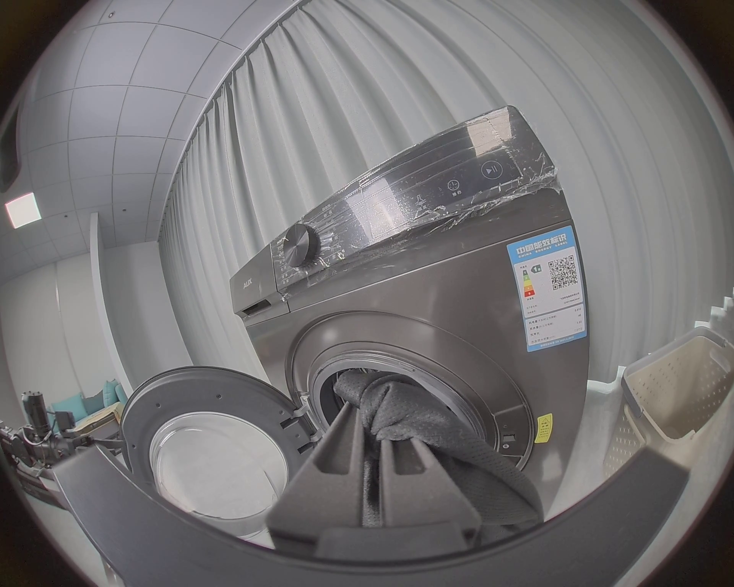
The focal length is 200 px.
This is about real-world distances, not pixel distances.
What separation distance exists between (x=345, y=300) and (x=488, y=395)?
218 mm

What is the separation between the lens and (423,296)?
20.7cm

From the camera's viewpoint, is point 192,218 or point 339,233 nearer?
point 339,233

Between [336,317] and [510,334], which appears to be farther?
[336,317]

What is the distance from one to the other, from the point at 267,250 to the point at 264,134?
114.5 cm

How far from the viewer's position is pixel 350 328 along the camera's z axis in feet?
0.913

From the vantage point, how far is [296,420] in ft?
1.204

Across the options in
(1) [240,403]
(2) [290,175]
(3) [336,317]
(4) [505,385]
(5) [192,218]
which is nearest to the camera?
(4) [505,385]

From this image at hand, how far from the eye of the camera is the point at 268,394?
13.89 inches

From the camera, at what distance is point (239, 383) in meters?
0.326

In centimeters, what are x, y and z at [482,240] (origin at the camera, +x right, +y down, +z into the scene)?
(10.6, -4.9, 16.4)

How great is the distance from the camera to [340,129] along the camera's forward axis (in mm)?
744

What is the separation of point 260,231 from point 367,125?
2.827 feet

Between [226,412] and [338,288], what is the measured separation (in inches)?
13.44

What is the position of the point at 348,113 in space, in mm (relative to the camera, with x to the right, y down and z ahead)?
(-90, -839, 723)

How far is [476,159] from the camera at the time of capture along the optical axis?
0.475 feet

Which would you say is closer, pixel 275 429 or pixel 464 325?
pixel 464 325

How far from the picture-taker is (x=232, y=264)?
1258 mm

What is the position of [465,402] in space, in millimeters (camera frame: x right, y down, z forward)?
(125, 141, 219)

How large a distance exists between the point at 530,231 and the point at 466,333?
4.67 inches

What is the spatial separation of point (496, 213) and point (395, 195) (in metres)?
0.100

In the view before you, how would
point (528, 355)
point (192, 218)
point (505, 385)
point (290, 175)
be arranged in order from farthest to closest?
1. point (192, 218)
2. point (290, 175)
3. point (505, 385)
4. point (528, 355)

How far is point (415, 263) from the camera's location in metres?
0.200
